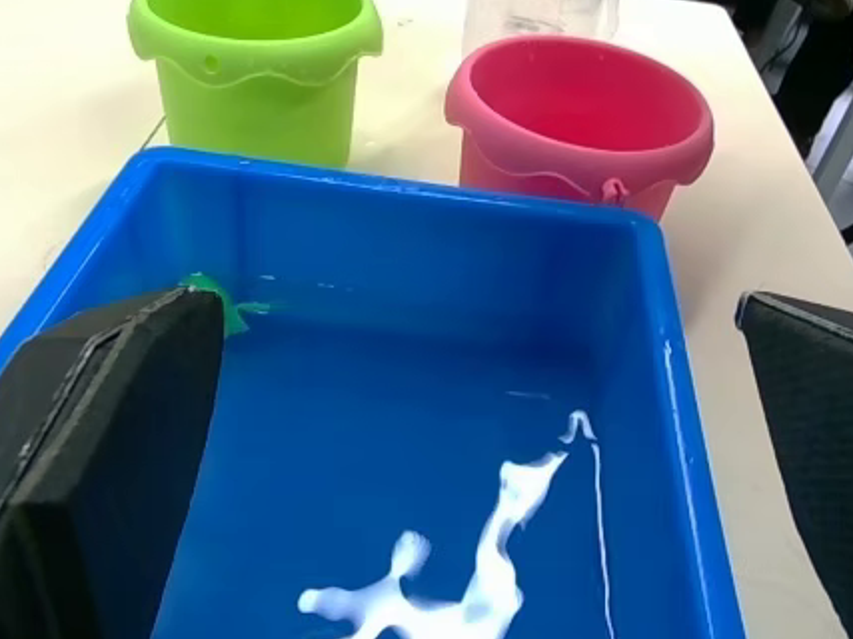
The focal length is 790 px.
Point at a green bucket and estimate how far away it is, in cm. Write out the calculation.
Location: (254, 56)
Endpoints: (133, 43), (356, 72)
Span in pixels = sqrt((356 - 133)^2 + (72 - 43)^2) = 225 px
Actual span ≈ 9.3 cm
Depth = focal length * actual span / span in pixels = 790 * 9.3 / 225 = 32.7 cm
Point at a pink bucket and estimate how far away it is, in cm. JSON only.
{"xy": [578, 120], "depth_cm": 39.1}
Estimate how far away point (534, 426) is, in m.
0.28
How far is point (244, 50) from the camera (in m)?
0.31
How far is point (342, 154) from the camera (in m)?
0.38
